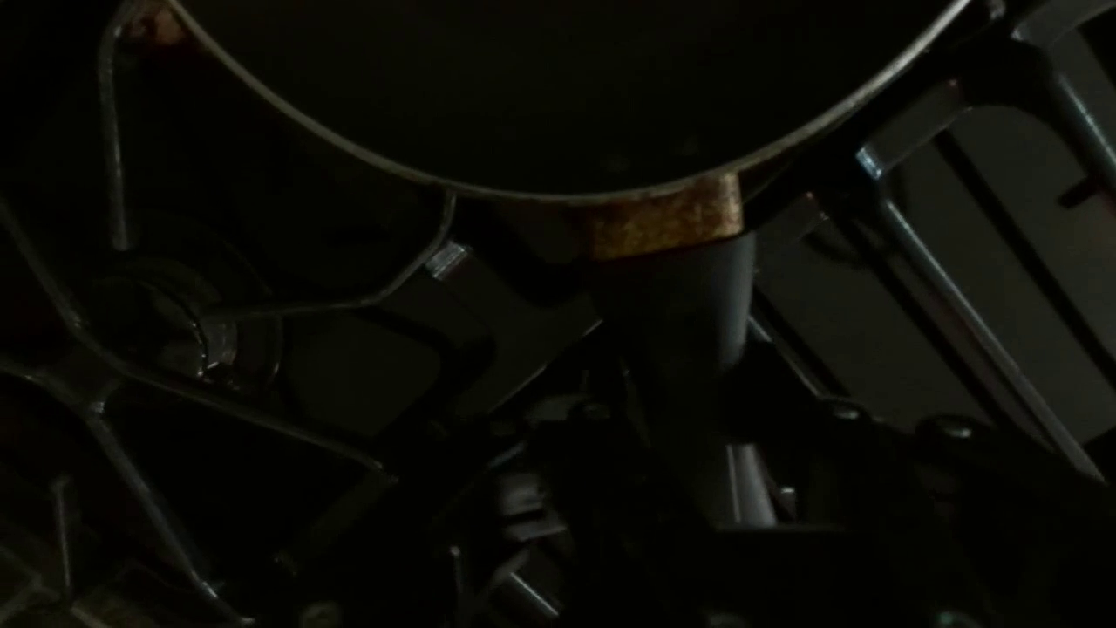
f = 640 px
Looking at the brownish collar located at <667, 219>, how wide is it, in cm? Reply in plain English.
The true width of the brownish collar located at <667, 219> is 1.2 cm.
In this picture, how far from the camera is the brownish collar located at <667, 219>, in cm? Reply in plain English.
From the viewpoint of this photo, the brownish collar located at <667, 219> is 14.9 cm away.
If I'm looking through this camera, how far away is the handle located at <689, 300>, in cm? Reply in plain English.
Seen from the camera, the handle located at <689, 300> lies at a depth of 15.2 cm.
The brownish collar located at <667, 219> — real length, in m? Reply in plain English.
Measured end to end, the brownish collar located at <667, 219> is approximately 0.037 m.
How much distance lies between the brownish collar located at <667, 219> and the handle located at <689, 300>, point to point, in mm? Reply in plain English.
The estimated distance from the handle located at <689, 300> to the brownish collar located at <667, 219> is 20 mm.
